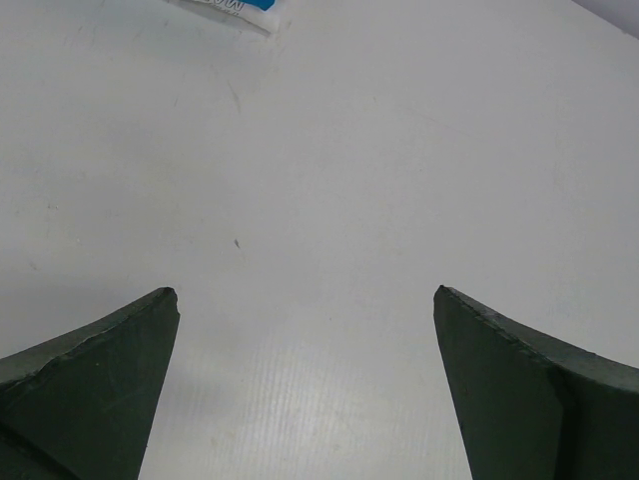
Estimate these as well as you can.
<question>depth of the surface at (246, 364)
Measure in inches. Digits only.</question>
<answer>11.6</answer>
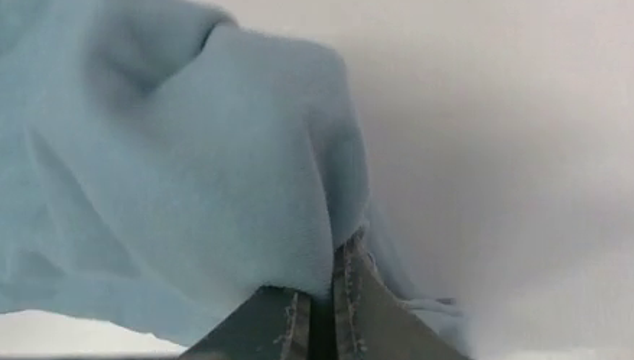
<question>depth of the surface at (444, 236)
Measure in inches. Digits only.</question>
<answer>14.6</answer>
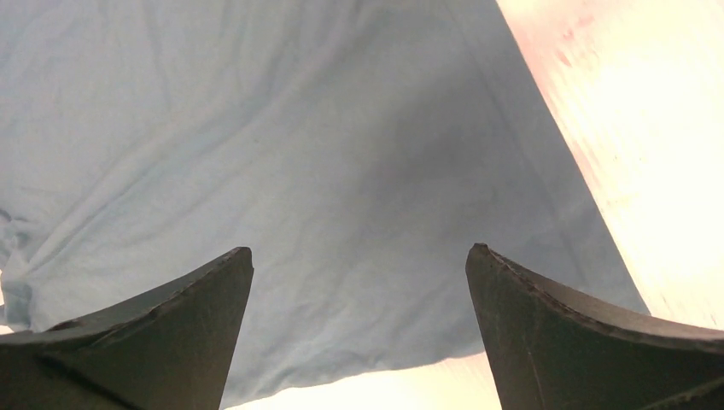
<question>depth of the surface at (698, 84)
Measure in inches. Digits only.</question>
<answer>7.0</answer>
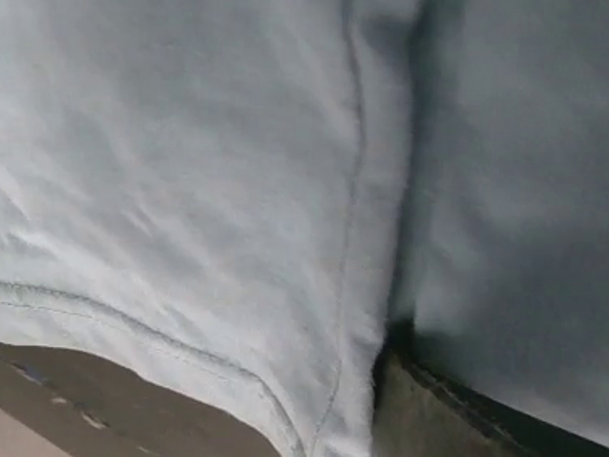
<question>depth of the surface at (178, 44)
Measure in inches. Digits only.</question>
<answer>4.7</answer>
